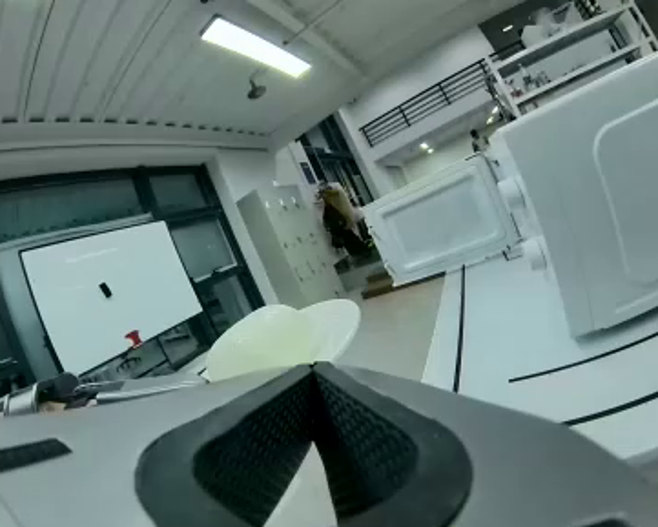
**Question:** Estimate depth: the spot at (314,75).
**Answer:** ~2874 millimetres

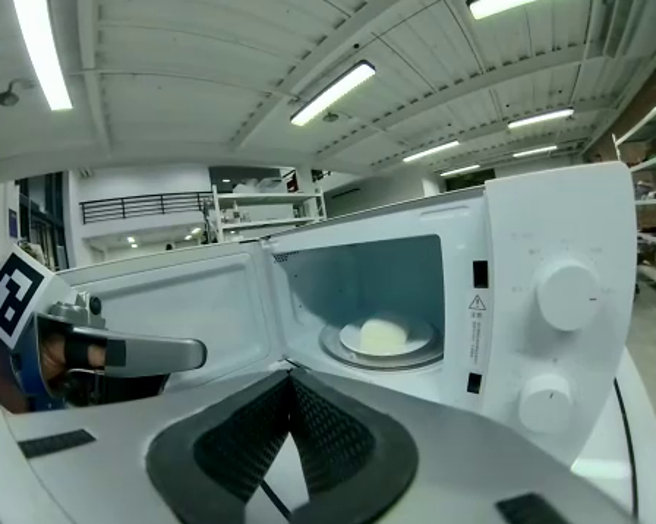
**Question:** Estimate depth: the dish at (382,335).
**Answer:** ~319 millimetres

